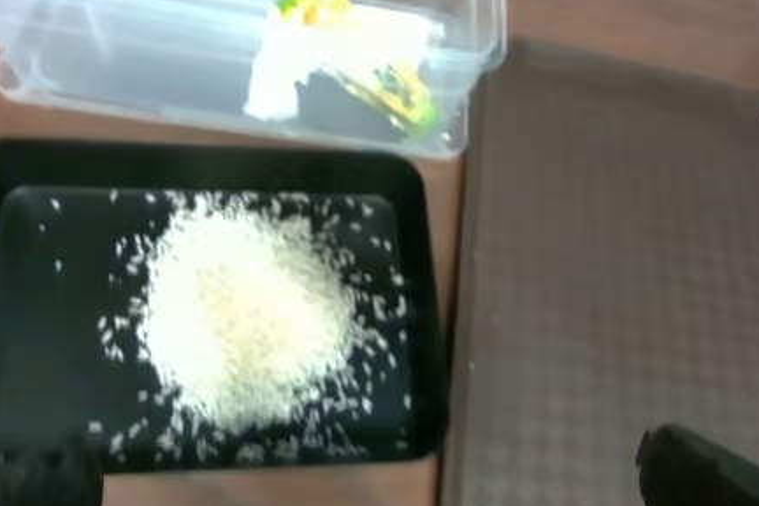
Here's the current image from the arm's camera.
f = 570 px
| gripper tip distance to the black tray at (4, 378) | 288 millimetres |
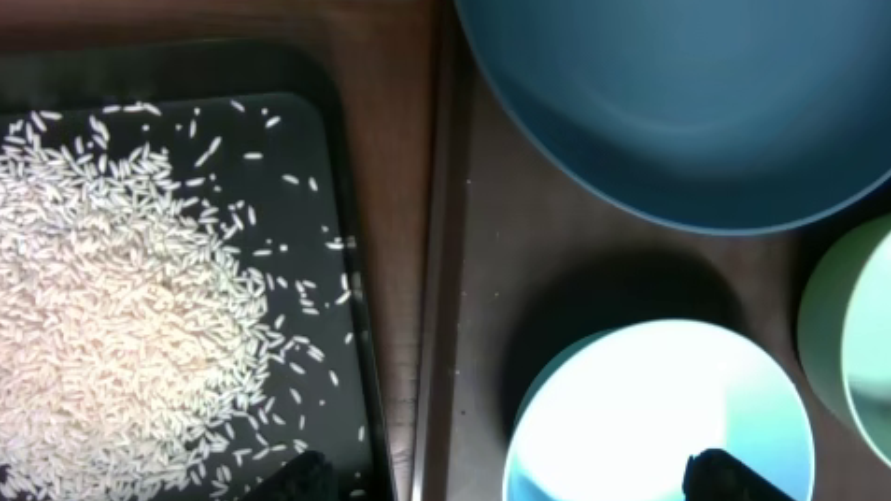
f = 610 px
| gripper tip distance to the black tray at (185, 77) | 202 millimetres |
